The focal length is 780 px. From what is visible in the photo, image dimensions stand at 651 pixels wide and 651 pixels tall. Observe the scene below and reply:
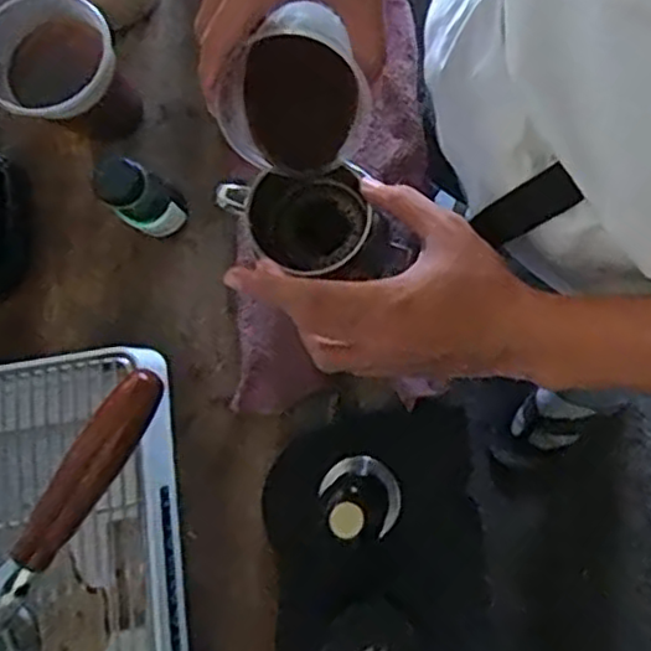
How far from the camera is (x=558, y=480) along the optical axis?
131.7 centimetres

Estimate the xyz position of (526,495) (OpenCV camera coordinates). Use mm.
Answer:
(338, 272, 1316)

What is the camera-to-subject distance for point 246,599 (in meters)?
0.593

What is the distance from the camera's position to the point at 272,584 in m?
0.599

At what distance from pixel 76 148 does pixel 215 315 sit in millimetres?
182

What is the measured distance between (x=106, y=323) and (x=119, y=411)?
0.146m

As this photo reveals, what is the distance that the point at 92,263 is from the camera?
616 mm

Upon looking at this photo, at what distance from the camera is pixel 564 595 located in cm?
128.6

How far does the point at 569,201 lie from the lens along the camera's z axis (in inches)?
15.05

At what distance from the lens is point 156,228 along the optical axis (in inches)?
23.17

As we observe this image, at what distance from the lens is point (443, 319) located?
1.321 ft

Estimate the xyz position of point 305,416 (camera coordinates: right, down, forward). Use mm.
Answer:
(-11, 60, 580)

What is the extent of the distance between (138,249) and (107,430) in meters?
0.182

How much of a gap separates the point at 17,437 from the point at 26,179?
0.658ft

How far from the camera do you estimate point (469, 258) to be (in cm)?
40.6

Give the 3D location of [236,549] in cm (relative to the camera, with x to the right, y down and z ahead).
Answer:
(-5.9, 15.3, 59.5)

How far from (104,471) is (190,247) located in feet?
0.631
